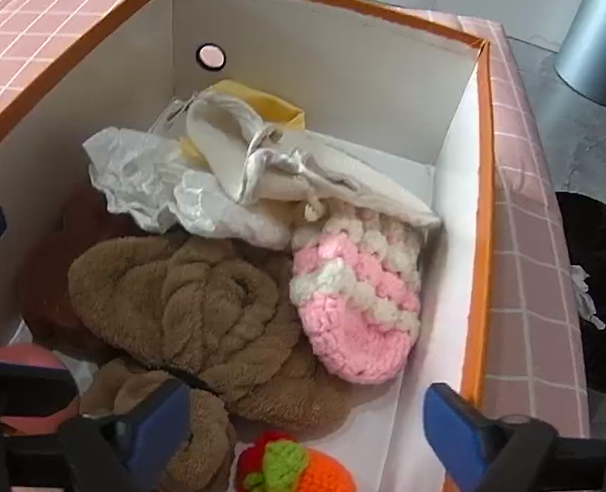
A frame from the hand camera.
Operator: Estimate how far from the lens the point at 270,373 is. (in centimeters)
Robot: 22.5 centimeters
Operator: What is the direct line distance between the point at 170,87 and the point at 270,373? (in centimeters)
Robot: 25.0 centimeters
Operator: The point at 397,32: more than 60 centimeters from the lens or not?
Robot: no
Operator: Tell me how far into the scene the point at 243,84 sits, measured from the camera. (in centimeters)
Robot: 36.9 centimeters
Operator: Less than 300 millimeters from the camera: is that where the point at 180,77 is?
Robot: no
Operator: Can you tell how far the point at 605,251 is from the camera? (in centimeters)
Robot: 65.5 centimeters
